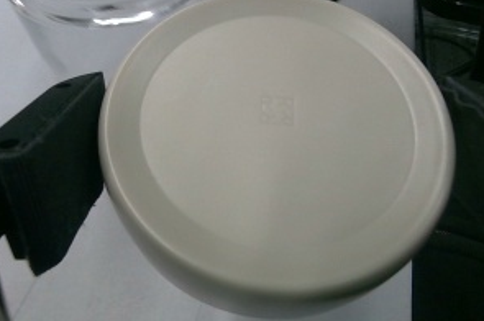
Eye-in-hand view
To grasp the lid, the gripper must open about 80mm.
